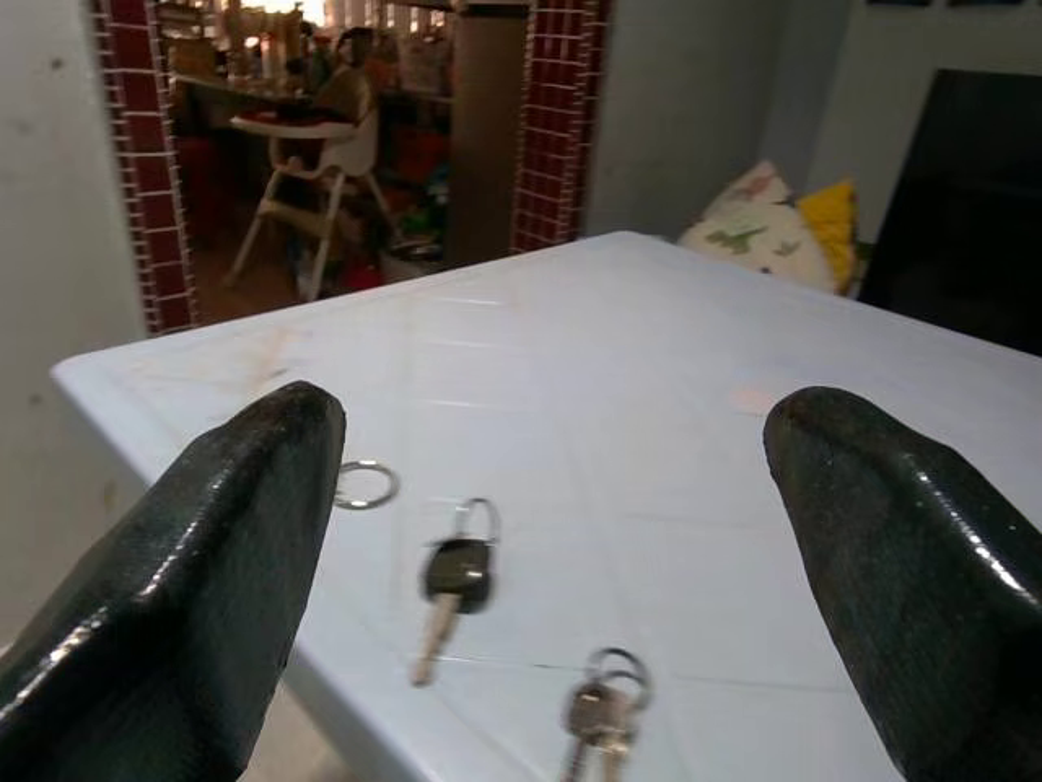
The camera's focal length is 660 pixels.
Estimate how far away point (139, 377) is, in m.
0.469
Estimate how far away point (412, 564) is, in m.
0.326
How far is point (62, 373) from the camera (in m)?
0.466
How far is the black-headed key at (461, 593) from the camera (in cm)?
30.1
